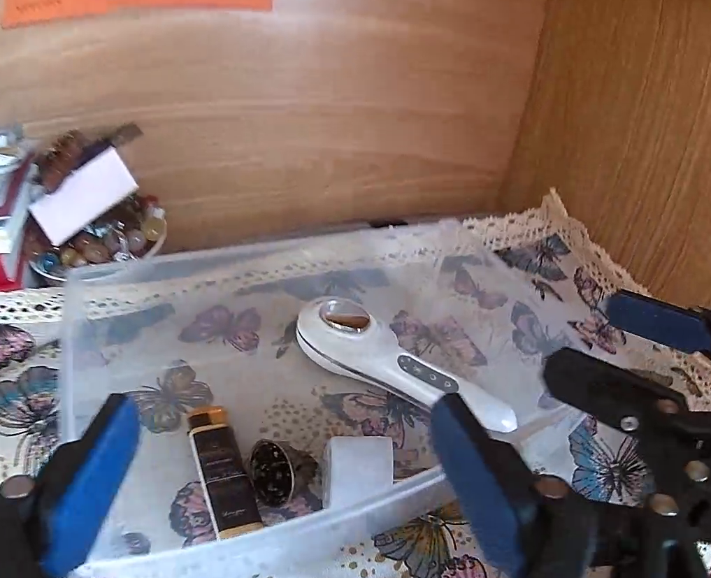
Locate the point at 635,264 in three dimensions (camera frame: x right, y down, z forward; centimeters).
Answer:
(28.7, -2.3, 36.9)

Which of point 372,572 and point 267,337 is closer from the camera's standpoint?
point 372,572

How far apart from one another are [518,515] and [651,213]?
1.288ft

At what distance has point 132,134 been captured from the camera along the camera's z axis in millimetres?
288

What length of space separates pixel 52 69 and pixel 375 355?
303 mm

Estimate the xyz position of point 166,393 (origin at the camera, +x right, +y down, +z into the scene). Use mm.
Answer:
(-108, 62, 227)

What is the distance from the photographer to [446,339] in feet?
1.025

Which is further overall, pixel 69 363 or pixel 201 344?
pixel 201 344

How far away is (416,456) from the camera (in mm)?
231

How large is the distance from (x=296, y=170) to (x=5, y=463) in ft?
1.080

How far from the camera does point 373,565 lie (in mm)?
175

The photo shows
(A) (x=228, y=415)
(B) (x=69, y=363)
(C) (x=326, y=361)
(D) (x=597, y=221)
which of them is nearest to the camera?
(B) (x=69, y=363)

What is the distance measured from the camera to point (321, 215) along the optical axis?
0.424 meters

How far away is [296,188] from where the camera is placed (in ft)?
1.288

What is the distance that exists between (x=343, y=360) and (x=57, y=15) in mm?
309

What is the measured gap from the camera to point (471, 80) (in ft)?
1.327

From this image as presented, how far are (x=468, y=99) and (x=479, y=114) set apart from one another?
0.084 ft

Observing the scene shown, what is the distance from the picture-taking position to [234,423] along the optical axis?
22.3cm

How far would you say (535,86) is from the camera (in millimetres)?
433

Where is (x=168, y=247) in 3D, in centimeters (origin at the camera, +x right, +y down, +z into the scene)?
(-16.7, -3.8, 35.8)

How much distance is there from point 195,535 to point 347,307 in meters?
0.157

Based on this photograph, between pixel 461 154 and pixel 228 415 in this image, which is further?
pixel 461 154

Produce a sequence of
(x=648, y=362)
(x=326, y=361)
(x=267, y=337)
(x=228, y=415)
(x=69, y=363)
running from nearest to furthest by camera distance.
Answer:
(x=69, y=363), (x=228, y=415), (x=326, y=361), (x=267, y=337), (x=648, y=362)
